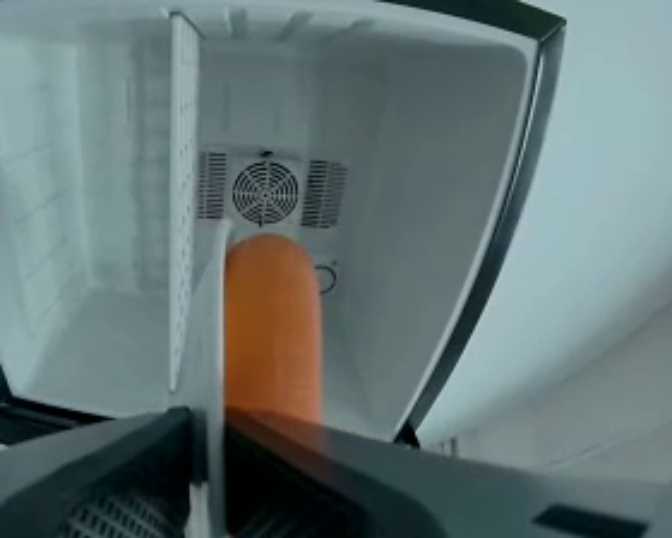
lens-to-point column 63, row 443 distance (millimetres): 69
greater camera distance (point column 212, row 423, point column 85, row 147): point column 85, row 147
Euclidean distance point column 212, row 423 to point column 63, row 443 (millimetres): 43
